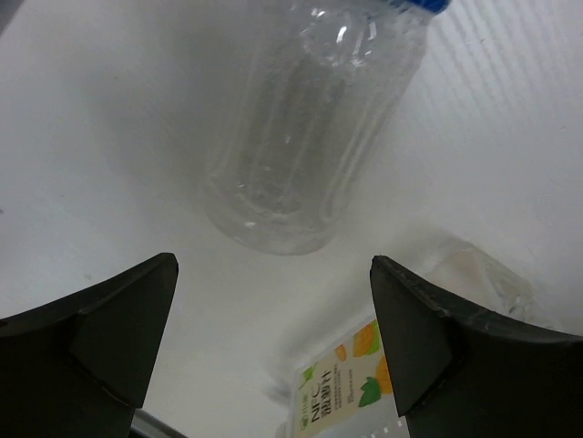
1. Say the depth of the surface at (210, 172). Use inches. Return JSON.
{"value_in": 7.9}
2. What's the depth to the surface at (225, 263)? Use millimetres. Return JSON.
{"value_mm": 242}
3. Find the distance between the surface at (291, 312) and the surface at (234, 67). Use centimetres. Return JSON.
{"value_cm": 17.2}
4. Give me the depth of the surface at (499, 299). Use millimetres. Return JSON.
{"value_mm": 187}
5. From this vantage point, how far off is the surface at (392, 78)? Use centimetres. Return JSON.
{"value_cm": 16.1}
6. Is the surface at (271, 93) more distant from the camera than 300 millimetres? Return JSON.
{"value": false}
